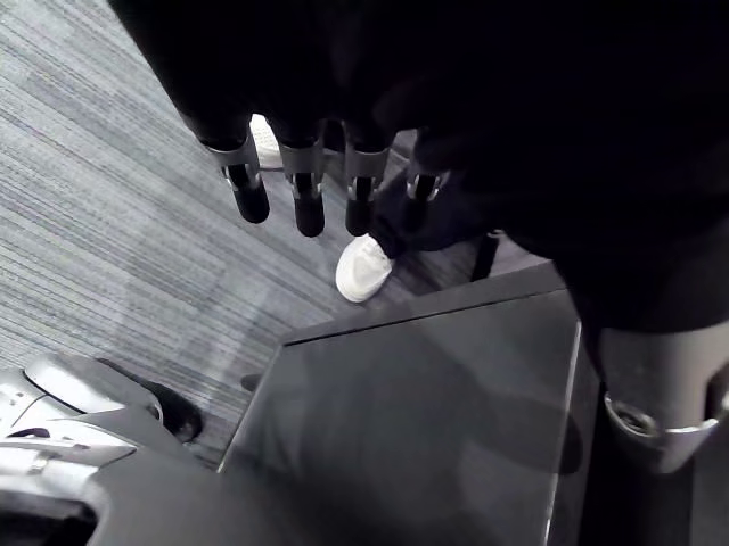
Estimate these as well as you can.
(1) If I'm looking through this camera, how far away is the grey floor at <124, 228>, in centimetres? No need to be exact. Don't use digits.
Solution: fifty-three centimetres
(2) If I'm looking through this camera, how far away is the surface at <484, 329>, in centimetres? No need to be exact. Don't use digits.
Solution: seventeen centimetres
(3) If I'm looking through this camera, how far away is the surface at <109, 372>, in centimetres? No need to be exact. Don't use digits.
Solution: forty-eight centimetres
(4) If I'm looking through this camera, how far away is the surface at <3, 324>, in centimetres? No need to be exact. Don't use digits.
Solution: forty-five centimetres
